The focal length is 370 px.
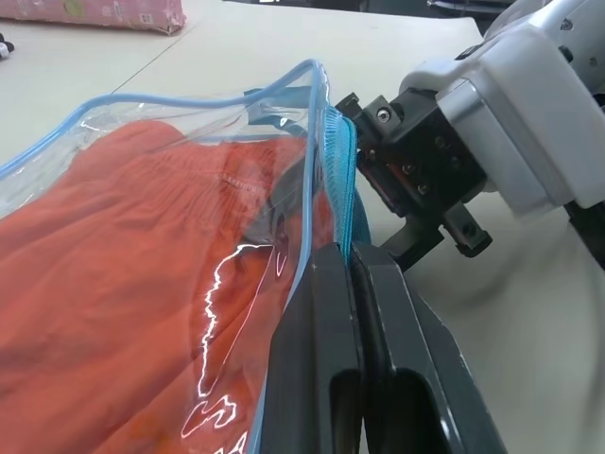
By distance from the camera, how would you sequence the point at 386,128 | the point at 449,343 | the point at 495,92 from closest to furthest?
the point at 449,343 < the point at 495,92 < the point at 386,128

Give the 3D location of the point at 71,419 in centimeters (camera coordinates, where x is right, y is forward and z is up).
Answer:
(-7.3, 11.8, -6.1)

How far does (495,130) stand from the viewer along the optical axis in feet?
0.327

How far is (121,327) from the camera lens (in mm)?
139

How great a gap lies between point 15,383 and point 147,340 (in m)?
0.044

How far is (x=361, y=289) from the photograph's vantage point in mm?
73

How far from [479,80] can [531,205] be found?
0.123ft

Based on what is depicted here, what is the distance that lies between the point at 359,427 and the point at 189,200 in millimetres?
127

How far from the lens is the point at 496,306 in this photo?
188 mm

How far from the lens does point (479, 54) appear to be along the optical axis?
98mm

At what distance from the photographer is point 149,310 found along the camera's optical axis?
139 mm

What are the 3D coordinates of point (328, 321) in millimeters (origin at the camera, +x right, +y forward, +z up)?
(4, 63, -16)

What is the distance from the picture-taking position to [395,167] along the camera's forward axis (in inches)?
5.59

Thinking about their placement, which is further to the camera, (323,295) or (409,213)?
(409,213)

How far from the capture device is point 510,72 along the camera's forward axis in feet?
0.300

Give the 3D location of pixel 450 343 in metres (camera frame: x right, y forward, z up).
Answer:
(0.025, 0.062, -0.019)

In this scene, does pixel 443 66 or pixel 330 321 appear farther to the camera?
pixel 443 66

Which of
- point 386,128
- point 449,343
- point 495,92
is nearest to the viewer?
point 449,343

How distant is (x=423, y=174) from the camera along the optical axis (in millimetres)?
140

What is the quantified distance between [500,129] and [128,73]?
16.03 inches

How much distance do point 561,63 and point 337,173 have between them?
2.41 inches

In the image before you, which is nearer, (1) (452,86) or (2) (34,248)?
(1) (452,86)

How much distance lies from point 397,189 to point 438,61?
0.157ft
